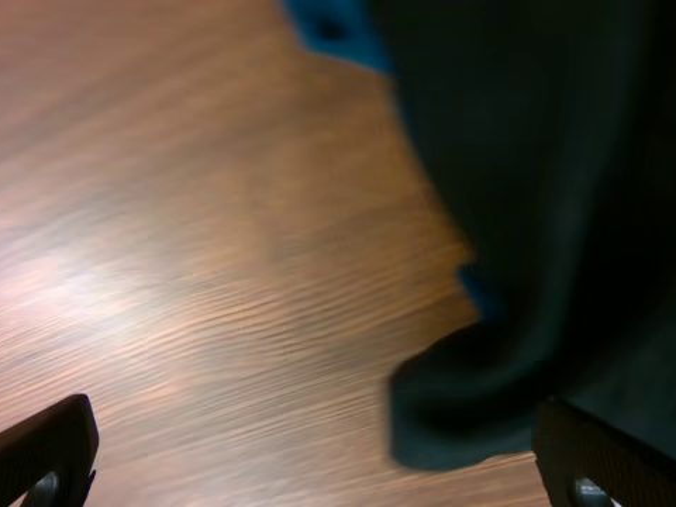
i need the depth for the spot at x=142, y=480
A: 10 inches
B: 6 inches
A
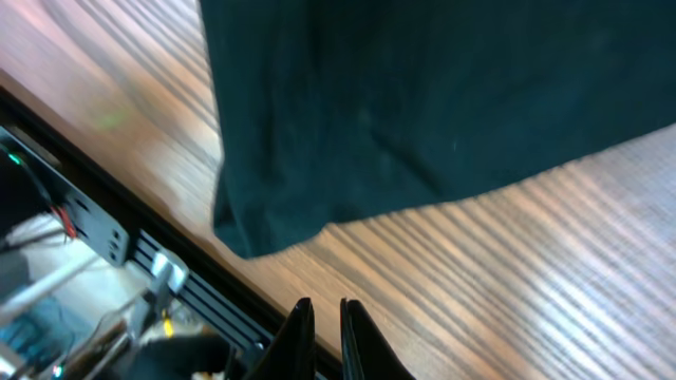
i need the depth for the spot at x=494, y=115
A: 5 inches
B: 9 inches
A
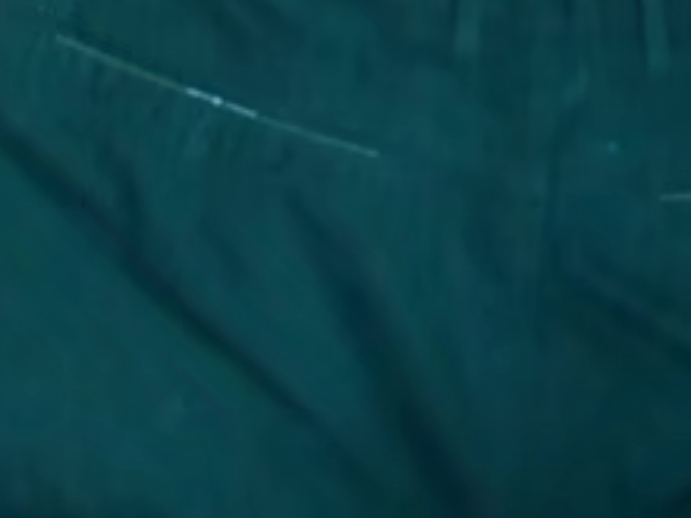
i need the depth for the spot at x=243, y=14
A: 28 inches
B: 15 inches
B
